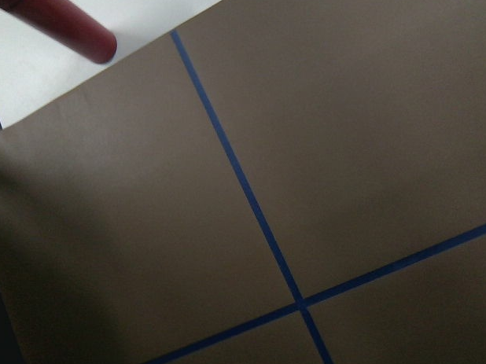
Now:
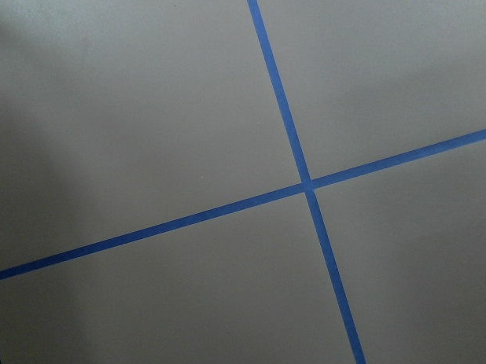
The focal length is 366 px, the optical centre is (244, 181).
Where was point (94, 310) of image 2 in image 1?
out of view
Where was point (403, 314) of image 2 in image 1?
out of view
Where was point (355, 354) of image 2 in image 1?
out of view
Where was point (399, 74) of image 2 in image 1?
[365, 198]
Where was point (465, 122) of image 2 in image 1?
[431, 234]
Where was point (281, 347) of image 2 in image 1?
out of view
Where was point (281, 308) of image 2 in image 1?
out of view
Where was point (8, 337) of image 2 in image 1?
out of view
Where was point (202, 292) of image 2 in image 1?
out of view
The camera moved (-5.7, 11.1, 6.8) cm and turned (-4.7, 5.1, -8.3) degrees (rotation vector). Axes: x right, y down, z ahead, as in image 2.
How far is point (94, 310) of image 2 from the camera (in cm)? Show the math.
In image 1: out of view, so can't triangulate
Depth by eye: about 40.6 cm
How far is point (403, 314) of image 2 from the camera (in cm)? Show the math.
In image 1: out of view, so can't triangulate
Depth by eye: about 37.0 cm
